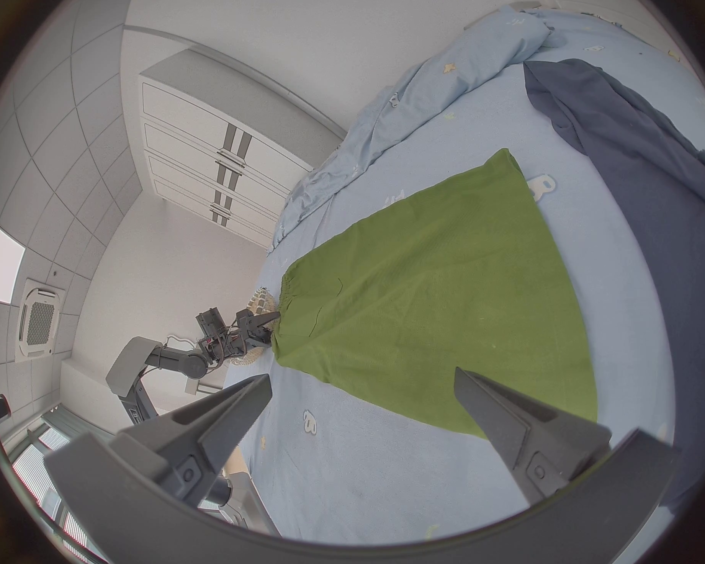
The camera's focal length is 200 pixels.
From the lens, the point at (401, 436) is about 16.3 centimetres away.
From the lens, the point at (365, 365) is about 19.1 centimetres away.
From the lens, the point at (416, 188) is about 30.2 centimetres away.
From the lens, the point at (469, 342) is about 14.1 centimetres away.
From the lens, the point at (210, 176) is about 137.6 centimetres away.
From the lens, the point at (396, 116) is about 40.5 centimetres away.
